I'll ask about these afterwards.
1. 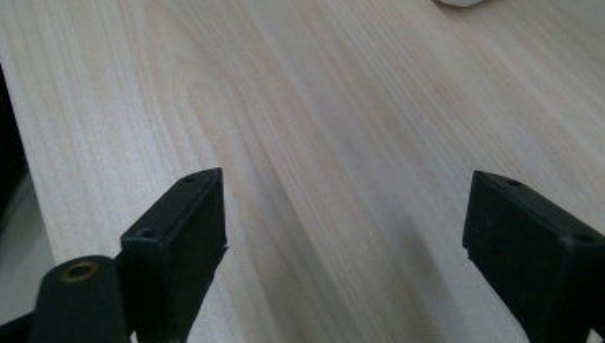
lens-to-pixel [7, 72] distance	15.4 cm.
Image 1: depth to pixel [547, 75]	14.3 cm.
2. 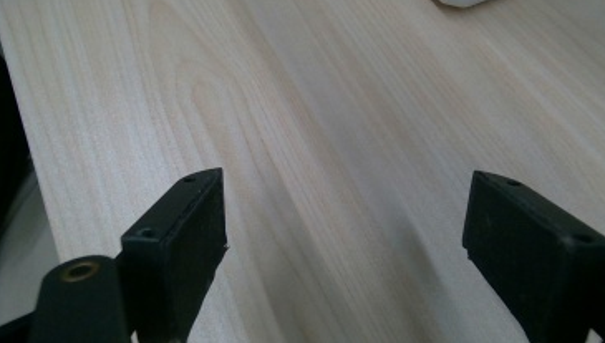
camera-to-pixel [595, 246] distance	5.9 cm.
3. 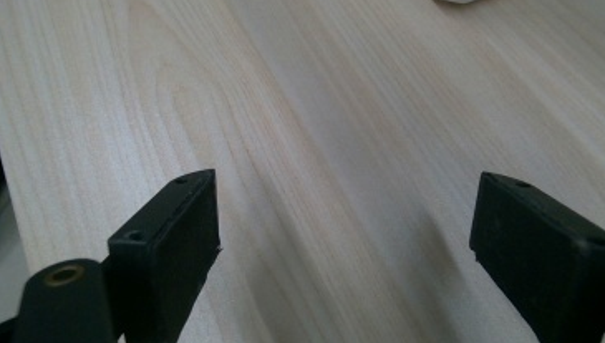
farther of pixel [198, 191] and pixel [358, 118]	Pixel [358, 118].
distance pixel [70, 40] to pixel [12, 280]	13.5 cm.
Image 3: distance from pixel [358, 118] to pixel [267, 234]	5.4 cm.
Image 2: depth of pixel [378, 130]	14.0 cm.
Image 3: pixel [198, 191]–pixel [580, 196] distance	12.4 cm.
